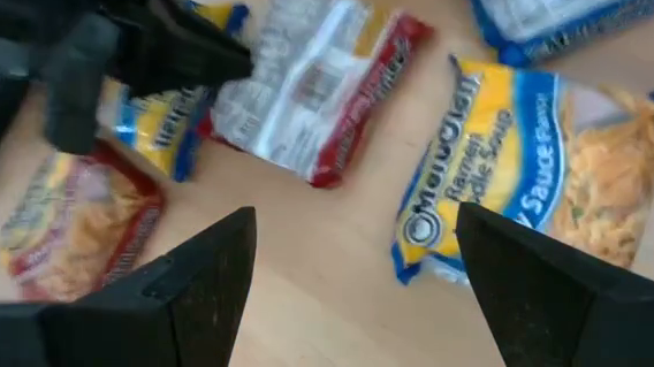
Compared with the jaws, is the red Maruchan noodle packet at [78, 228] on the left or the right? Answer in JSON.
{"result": "left"}
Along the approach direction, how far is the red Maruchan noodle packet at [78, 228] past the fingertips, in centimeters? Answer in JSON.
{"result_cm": 15}
